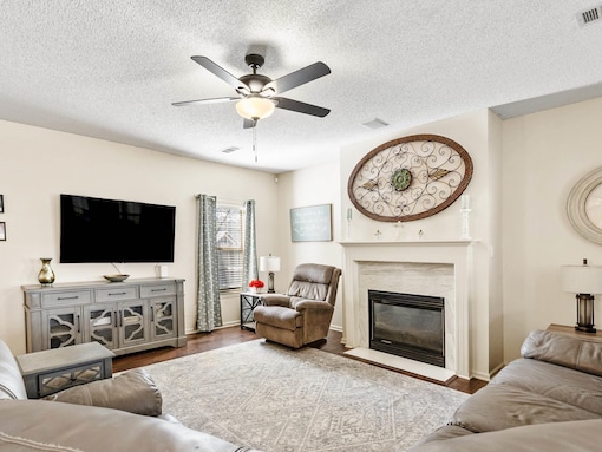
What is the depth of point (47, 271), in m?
3.676
